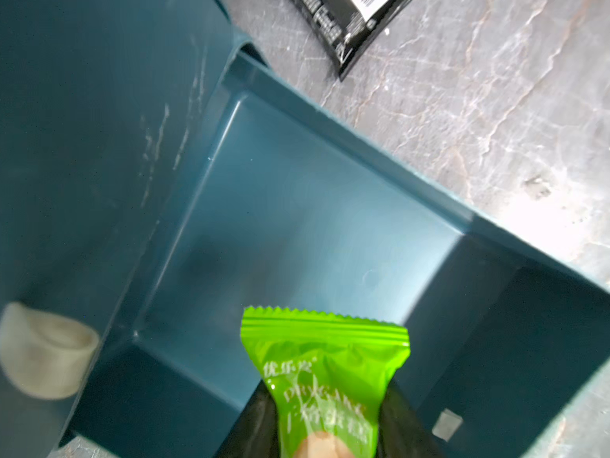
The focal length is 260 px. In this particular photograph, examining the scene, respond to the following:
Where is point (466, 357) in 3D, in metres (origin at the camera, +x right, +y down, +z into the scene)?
(0.098, 0.073, 0.150)

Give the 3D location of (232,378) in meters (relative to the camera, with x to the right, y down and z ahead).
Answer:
(-0.049, 0.097, 0.183)

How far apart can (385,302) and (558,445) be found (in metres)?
0.14

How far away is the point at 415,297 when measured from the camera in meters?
0.16

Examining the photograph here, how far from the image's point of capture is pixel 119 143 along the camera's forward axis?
76 millimetres

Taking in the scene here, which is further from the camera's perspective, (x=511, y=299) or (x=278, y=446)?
(x=511, y=299)

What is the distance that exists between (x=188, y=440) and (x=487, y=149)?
228 mm

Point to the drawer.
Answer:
(399,170)

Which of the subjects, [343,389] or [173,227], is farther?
[173,227]

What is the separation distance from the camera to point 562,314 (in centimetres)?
10.8

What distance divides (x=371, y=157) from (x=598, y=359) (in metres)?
0.12

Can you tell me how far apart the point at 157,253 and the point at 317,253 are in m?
0.10

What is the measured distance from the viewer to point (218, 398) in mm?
180

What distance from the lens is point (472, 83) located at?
14.3 centimetres

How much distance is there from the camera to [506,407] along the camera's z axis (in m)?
0.11

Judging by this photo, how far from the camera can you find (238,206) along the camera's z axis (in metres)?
0.17

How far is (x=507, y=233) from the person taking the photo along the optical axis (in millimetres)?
102

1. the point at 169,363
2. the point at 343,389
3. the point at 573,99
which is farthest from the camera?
the point at 169,363
